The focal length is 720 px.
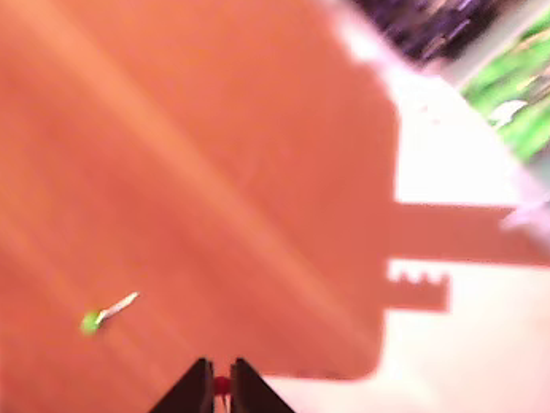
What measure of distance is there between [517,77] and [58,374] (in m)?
0.114

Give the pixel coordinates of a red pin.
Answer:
[221, 389]

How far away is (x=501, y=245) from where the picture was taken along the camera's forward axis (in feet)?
0.494

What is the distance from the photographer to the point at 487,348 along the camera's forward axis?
0.157 m

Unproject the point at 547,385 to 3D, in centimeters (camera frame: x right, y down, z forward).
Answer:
(5.8, 3.8, 16.0)

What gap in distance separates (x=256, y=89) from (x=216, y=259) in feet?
0.121

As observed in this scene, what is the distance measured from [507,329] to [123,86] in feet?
0.310

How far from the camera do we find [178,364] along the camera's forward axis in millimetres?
160

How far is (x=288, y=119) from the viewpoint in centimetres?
14.4

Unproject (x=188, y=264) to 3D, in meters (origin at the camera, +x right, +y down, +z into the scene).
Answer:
(-0.019, 0.012, 0.153)

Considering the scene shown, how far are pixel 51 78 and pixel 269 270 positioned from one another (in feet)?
0.196

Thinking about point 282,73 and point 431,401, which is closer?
point 282,73

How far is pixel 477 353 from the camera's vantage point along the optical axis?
15.8 cm

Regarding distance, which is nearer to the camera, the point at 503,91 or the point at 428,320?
the point at 503,91

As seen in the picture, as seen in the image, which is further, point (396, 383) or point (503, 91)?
point (396, 383)

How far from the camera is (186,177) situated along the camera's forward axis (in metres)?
0.147

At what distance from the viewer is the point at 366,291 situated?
0.154 meters

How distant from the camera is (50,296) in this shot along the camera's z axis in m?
0.156
